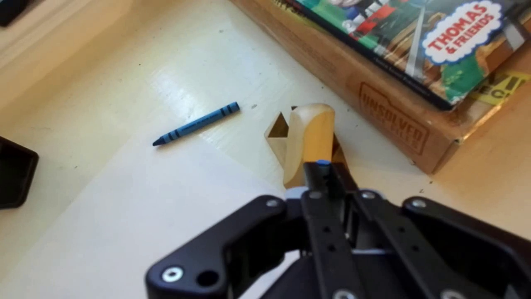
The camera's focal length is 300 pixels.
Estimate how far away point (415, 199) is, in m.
0.123
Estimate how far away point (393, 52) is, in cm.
19.2
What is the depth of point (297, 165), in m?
0.201
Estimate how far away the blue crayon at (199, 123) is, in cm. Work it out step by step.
Actual size ≈ 8.5 cm
Edges: (153, 145), (238, 105)
Size in pixels = √((238 − 153)² + (145 − 105)²) = 94 px
Distance from the camera = focal length × actual size ÷ size in pixels = 300 × 8.5 ÷ 94 = 27.1 cm
